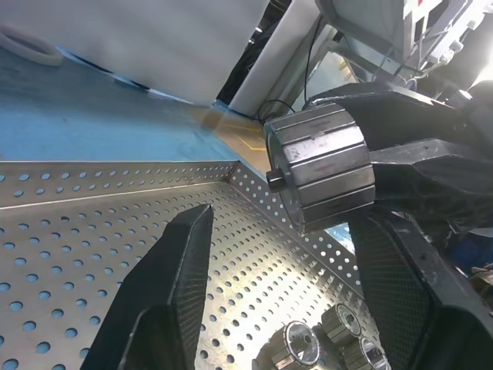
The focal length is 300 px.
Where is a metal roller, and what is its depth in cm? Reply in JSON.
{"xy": [322, 176], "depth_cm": 7.8}
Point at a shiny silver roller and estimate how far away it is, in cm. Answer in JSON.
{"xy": [293, 344], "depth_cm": 22.1}
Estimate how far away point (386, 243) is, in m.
0.080
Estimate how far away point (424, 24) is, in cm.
80.3
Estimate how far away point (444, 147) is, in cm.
8.8
